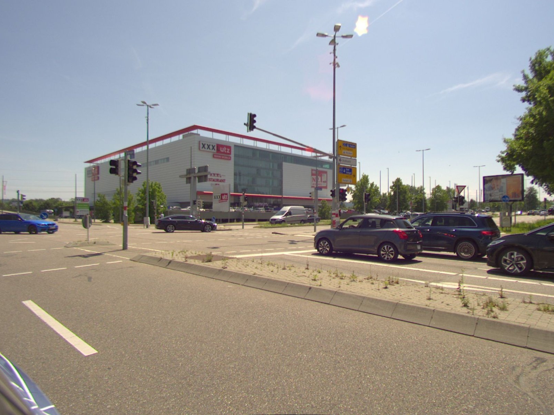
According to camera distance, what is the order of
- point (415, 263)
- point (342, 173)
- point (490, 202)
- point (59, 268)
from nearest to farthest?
point (59, 268)
point (415, 263)
point (342, 173)
point (490, 202)

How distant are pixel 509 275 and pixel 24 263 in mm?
12871

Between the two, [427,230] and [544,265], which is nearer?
[544,265]

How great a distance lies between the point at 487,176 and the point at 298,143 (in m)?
26.8

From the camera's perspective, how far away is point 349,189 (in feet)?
75.4

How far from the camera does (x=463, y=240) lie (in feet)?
38.9

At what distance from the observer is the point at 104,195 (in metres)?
81.2

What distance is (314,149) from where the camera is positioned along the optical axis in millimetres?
20893

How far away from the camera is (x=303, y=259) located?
35.1ft

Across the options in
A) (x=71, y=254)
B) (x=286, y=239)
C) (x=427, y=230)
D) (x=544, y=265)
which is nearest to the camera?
(x=544, y=265)

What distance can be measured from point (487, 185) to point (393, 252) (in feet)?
106

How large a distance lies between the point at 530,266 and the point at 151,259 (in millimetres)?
9546

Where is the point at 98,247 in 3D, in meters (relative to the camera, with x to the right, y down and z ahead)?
(-7.07, 1.54, 14.10)

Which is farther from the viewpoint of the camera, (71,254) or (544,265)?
(71,254)

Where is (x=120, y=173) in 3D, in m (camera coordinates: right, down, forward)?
(-5.53, -1.18, 12.52)

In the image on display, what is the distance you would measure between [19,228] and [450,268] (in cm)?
2714

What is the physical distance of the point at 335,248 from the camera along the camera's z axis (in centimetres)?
1190

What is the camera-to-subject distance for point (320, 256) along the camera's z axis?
38.9 ft

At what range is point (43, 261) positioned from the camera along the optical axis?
401 inches

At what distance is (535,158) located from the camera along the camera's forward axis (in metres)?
22.1

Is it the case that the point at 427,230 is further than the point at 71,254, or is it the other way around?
the point at 427,230

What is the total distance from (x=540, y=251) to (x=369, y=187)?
2860 inches

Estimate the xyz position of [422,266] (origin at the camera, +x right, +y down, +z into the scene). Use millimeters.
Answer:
(4191, 1661, 9765)
